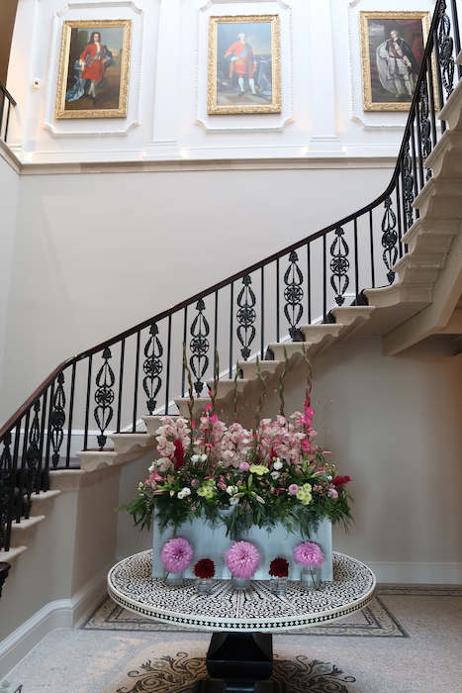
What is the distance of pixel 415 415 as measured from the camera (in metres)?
5.15

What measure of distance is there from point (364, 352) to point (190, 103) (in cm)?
390

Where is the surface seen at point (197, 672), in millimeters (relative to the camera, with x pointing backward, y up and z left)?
(-2936, -1953, 202)

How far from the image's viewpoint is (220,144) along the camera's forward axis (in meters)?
6.16

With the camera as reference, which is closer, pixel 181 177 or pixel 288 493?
pixel 288 493

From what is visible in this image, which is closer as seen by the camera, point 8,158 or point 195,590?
point 195,590

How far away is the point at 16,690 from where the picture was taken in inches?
108

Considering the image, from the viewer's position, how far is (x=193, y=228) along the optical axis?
19.0ft

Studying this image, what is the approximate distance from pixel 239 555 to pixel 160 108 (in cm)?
580

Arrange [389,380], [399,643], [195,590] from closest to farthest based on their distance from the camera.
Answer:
[195,590] < [399,643] < [389,380]

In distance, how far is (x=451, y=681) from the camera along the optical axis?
9.46 feet

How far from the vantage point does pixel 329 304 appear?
5.44 m

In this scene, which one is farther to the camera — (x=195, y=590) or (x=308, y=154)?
(x=308, y=154)

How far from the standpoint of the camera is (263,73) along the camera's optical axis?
252 inches

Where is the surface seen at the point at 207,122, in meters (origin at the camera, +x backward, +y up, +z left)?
(-6.25, 2.86, 0.30)

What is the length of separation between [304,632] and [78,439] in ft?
9.66

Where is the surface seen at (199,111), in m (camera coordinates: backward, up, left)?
(-6.29, 3.02, 0.41)

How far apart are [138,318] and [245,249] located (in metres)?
1.47

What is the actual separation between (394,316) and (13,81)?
18.9 feet

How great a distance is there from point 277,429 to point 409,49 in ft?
20.5

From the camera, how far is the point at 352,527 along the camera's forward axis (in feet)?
16.4

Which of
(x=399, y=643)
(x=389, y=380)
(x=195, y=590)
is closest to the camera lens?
(x=195, y=590)

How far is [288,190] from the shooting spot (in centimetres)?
584
